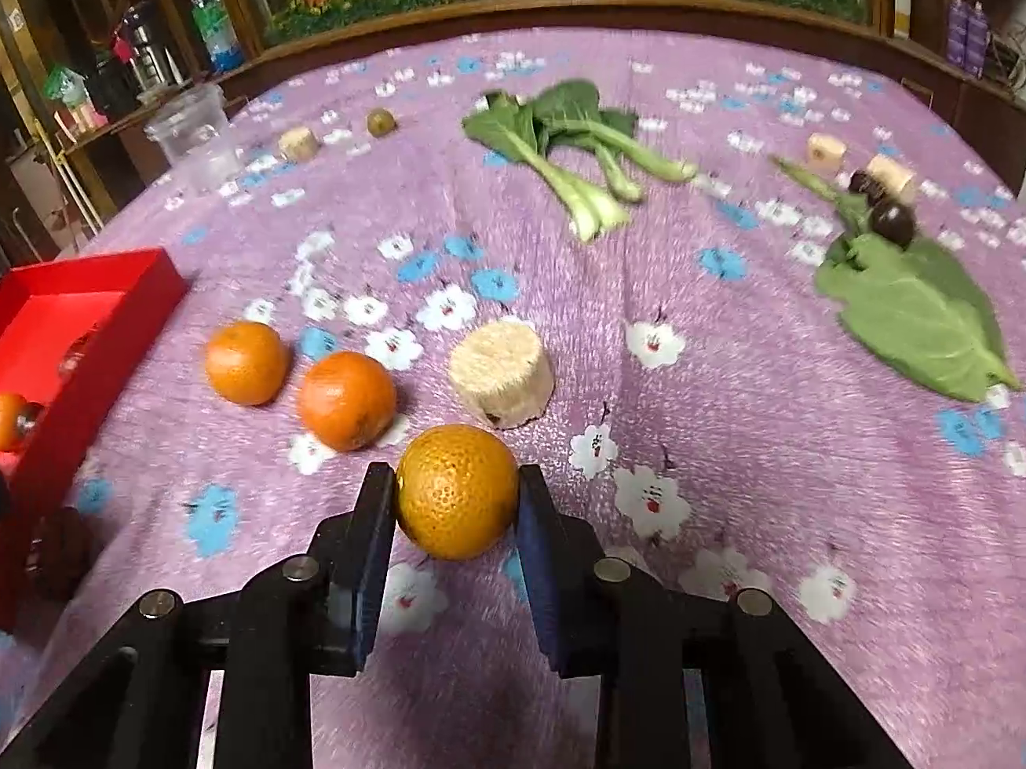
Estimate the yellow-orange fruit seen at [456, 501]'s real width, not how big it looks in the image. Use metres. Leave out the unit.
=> 0.028
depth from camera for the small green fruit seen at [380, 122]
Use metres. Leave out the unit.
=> 0.353
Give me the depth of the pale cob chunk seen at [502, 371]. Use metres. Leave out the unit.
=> 0.147
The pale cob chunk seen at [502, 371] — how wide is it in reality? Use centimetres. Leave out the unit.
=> 3.2
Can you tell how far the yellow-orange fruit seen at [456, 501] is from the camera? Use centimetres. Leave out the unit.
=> 10.3
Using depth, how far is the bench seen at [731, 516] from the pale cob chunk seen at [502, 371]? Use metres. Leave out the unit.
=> 0.085
